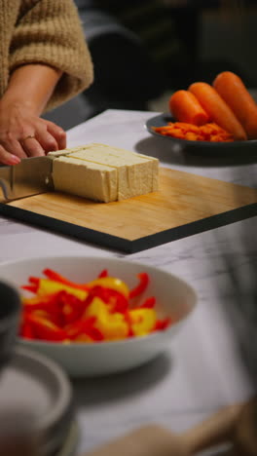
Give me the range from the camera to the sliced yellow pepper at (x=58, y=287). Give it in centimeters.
95.2 centimeters.
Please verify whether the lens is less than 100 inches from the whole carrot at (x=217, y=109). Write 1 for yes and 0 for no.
1
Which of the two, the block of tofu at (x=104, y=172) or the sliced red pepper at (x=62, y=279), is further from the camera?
The block of tofu.
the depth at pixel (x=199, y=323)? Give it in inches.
39.7 inches.
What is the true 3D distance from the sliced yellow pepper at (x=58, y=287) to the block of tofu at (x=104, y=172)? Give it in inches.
15.1 inches.
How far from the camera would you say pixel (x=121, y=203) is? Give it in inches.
51.9 inches.
